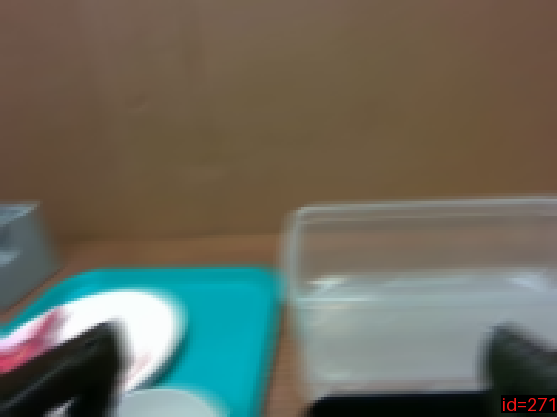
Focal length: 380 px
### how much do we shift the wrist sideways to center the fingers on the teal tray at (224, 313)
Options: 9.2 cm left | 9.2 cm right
9.2 cm left

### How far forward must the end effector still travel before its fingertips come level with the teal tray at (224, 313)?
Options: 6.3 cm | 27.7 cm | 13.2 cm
27.7 cm

